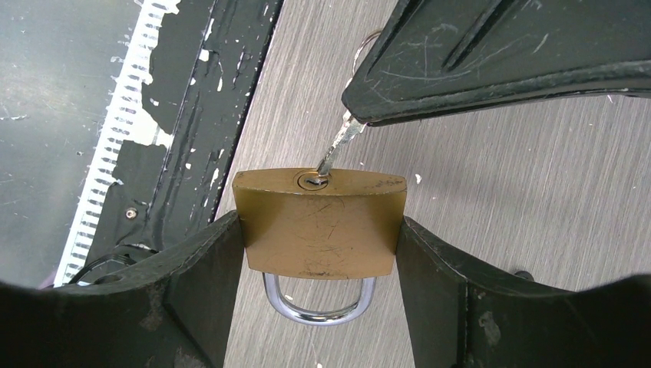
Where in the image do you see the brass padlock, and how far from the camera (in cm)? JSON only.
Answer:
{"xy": [318, 226], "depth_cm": 13.0}

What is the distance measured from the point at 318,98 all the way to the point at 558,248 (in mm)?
315

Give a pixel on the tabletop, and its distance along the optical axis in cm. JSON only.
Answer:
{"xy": [476, 192], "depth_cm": 36.1}

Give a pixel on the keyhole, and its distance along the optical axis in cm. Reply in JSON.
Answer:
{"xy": [312, 181], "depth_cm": 12.7}

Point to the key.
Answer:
(338,146)

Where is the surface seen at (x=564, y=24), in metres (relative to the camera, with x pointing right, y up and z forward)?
(0.059, 0.040, 0.082)

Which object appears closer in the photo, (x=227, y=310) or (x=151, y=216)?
(x=227, y=310)

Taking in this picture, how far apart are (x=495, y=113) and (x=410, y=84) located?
1.005 ft

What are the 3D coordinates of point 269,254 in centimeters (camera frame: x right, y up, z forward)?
(-2.5, -3.0, 14.4)

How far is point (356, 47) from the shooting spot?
0.350 meters

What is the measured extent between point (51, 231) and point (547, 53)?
0.415 metres

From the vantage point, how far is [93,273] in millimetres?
322

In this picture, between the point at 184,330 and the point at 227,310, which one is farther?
the point at 227,310

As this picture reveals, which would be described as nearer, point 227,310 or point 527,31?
point 527,31

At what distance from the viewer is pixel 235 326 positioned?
341 mm

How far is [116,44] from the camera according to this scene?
328 millimetres

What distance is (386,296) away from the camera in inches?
13.91

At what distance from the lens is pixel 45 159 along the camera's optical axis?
0.323m

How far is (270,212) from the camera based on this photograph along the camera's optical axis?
5.09 inches

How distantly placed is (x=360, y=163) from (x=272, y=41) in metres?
0.157

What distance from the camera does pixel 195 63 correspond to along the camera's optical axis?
334mm
